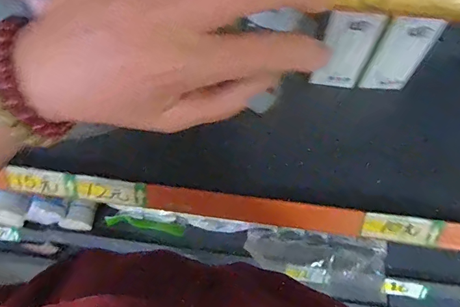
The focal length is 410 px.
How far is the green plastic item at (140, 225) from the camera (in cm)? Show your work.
Edges: (104, 218), (184, 230)
True span ≈ 17.8 cm
Apparent span = √((184 - 104)² + (230 - 218)²) = 81 px
Depth = focal length · true span / apparent span = 410 · 17.8 / 81 = 90.1 cm
